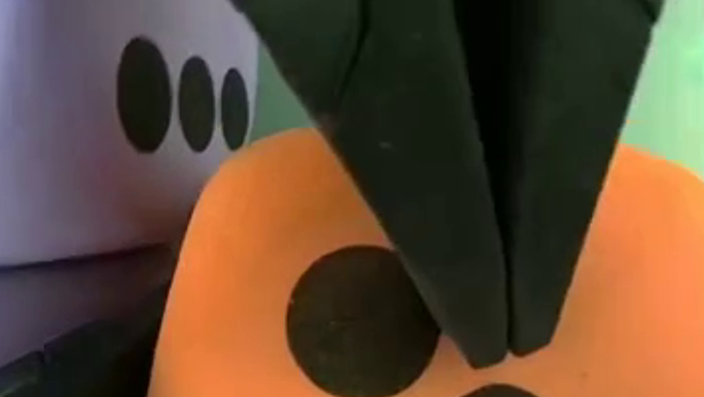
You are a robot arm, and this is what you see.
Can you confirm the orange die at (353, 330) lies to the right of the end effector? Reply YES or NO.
NO
